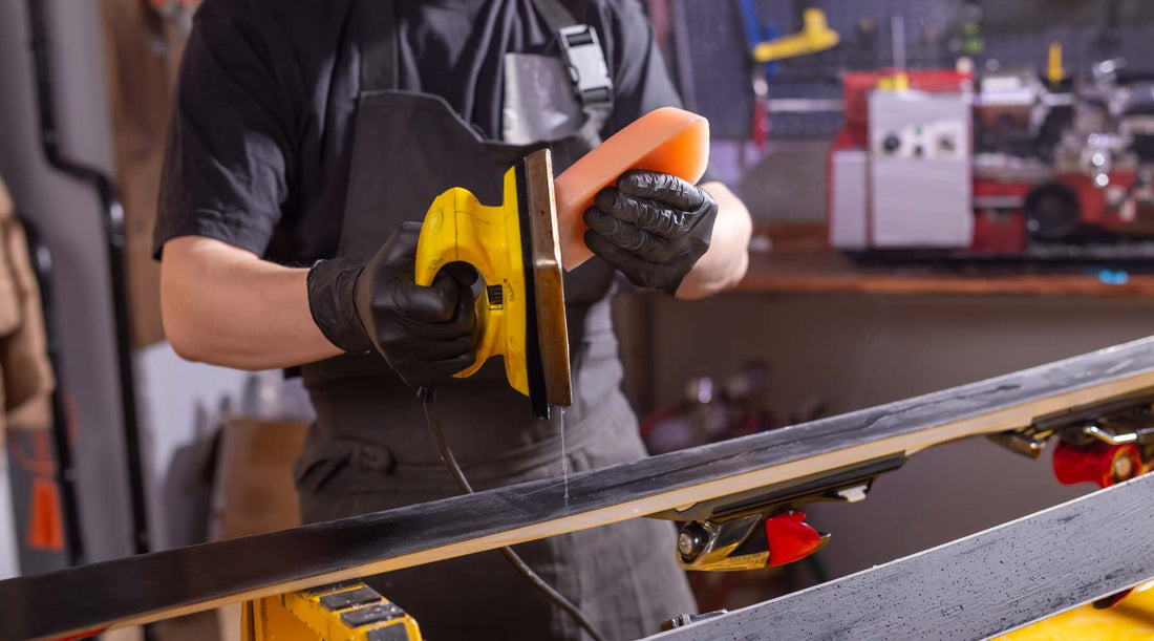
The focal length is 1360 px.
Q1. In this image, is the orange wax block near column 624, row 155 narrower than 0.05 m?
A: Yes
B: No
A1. B

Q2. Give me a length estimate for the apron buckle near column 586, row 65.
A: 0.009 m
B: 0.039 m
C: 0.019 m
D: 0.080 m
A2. D

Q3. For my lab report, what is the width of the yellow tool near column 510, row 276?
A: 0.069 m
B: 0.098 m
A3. B

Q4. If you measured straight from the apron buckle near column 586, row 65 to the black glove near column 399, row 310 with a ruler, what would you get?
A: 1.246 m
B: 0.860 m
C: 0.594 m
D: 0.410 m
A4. D

